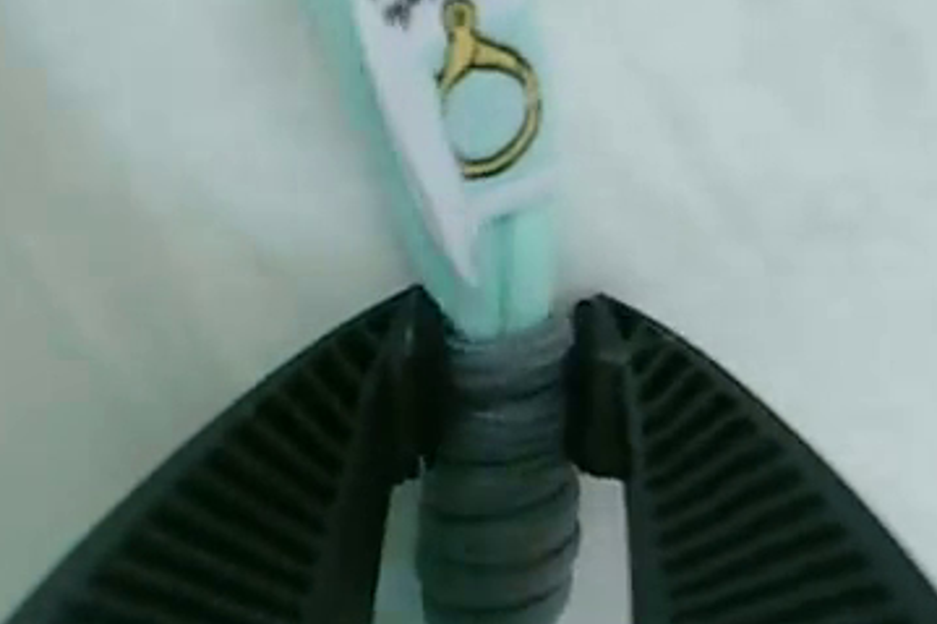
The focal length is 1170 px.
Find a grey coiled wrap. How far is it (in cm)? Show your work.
Location: (499, 486)
Edges: (424, 486), (578, 486)
Span in the image = 578 - 424 = 154 px
Real span ≈ 1.6 cm
Depth = focal length × real span / span in the image = 1170 × 1.6 / 154 = 12.2 cm
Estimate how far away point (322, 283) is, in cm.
13.2
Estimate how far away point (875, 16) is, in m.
0.119
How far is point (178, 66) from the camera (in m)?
0.125
